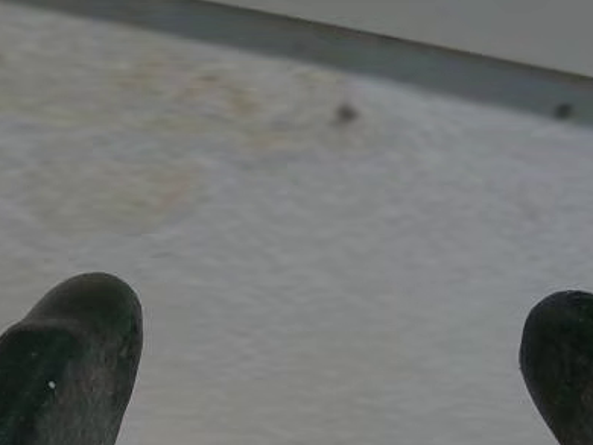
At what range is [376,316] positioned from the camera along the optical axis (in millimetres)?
184

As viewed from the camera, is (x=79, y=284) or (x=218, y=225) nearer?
(x=79, y=284)

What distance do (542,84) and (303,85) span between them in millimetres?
59

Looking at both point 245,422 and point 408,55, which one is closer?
point 408,55

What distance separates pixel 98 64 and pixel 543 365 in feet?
0.349

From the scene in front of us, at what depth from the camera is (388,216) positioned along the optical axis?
166mm

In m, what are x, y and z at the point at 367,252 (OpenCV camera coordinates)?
(0.020, 0.008, 0.171)

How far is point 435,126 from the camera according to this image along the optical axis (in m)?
0.154

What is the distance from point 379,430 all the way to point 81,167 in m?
0.135

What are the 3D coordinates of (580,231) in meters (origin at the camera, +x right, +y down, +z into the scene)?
(0.082, 0.003, 0.179)

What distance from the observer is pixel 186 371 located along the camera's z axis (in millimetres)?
183

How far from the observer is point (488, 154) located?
16.1 centimetres

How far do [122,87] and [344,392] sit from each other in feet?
0.389

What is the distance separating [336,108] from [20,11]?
71mm

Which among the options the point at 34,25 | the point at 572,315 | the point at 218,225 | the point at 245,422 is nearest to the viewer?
the point at 572,315

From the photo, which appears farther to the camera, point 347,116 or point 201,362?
point 201,362

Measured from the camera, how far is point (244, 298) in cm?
17.3

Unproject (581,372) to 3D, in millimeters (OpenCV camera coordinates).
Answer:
(40, 21, 85)

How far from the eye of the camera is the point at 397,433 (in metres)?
0.215

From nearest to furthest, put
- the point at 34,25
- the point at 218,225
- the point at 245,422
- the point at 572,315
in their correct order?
the point at 572,315 → the point at 34,25 → the point at 218,225 → the point at 245,422

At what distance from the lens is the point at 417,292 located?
0.182 metres

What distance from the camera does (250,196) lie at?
157 millimetres

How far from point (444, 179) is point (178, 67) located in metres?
0.073
